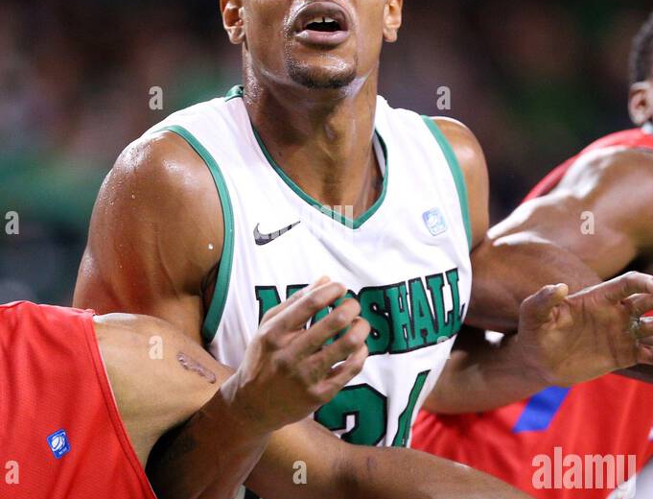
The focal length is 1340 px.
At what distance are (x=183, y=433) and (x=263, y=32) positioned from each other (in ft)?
2.79

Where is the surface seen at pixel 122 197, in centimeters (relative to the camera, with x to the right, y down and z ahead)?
(-38, -10, 252)

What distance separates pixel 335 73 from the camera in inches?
101

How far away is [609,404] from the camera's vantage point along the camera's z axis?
318cm

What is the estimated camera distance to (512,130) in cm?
494

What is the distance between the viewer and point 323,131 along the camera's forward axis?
2660mm

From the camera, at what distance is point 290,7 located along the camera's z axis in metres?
2.60

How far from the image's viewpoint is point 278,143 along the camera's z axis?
105 inches

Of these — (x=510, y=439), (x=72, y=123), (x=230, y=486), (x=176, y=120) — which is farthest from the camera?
(x=72, y=123)

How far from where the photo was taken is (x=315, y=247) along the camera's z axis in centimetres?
261

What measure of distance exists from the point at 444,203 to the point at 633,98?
1100 mm

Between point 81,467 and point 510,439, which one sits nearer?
point 81,467

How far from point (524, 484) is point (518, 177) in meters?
1.92

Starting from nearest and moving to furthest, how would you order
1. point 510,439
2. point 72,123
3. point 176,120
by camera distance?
point 176,120
point 510,439
point 72,123

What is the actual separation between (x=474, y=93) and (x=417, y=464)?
9.45 ft

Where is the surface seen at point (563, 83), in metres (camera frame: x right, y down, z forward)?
(0.89, -0.63, 5.10)

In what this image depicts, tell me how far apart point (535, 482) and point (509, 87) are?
228 cm

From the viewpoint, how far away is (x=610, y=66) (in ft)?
16.8

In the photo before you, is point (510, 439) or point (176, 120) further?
point (510, 439)

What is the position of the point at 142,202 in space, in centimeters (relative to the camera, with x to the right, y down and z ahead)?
(-34, -9, 249)

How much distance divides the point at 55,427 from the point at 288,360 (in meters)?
0.50

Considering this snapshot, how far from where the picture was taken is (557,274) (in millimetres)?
2824

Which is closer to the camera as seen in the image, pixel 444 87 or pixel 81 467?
pixel 81 467
